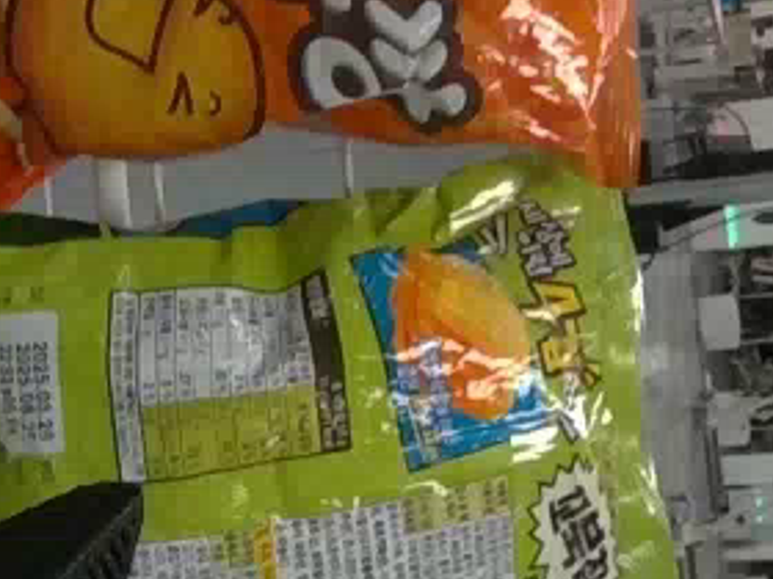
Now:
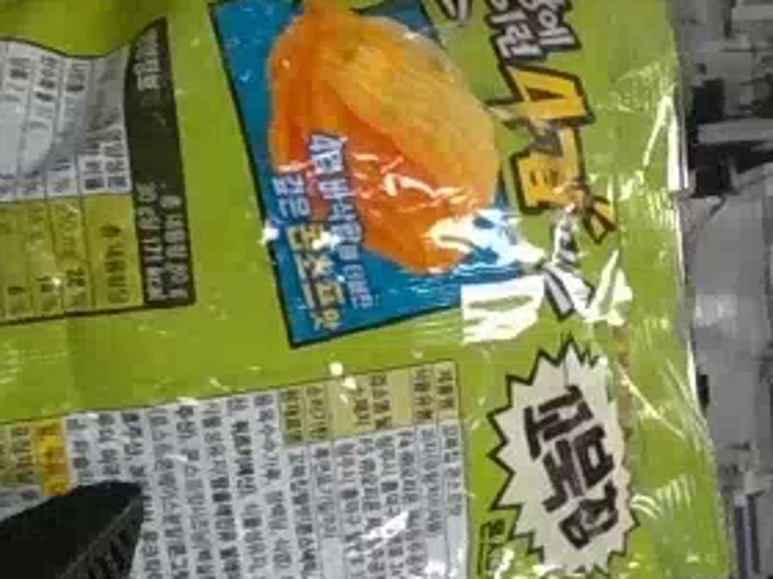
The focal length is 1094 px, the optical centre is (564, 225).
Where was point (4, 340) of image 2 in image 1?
[238, 478]
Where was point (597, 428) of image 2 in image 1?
[594, 512]
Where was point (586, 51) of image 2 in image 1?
[580, 266]
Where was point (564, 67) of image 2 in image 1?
[567, 279]
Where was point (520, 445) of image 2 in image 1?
[547, 526]
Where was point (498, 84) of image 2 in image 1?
[526, 293]
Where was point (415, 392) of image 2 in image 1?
[483, 496]
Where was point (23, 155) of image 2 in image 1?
[249, 363]
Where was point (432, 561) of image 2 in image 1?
out of view
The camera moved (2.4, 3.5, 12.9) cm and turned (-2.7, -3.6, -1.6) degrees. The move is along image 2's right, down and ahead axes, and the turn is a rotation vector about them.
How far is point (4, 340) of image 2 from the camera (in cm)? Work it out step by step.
Match in image 1: (238, 478)
Lens distortion: small
With the camera's turn undone = (238, 478) rotated by (2.7, 3.6, 1.6) degrees = (308, 413)
Disparity in x = 308 - 4 = 304 px
Pixels from centre = 308 - 564 = -256 px
Depth = (focal length * move right - pixels from centre * move ahead) / disparity = (1094 * 2.4 - (-256) * 12.9) / 304 = (2625.6 - (-3302.4)) / 304 = 5928 / 304 = 19.5 cm
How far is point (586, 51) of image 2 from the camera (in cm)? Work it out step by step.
Match in image 1: (580, 266)
Lens distortion: small
With the camera's turn undone = (580, 266) rotated by (2.7, 3.6, 1.6) degrees = (648, 216)
Disparity in y = 216 - 51 = 165 px
Pixels from centre = 216 - 225 = -9 px
Depth = (focal length * move down - pixels from centre * move ahead) / disparity = (1094 * 3.5 - (-9) * 12.9) / 165 = (3829 - (-116.1)) / 165 = 3945.1 / 165 = 23.9 cm
